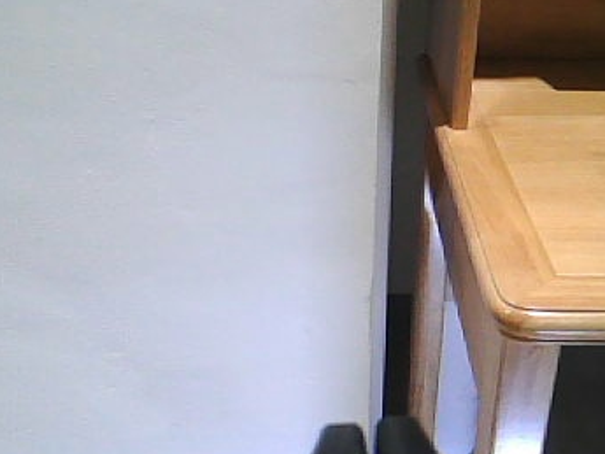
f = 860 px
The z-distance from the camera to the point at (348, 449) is 10.5cm.
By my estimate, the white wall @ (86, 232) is 82.0cm from the camera.
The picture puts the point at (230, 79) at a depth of 74.9cm.
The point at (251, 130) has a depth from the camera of 77.0cm.
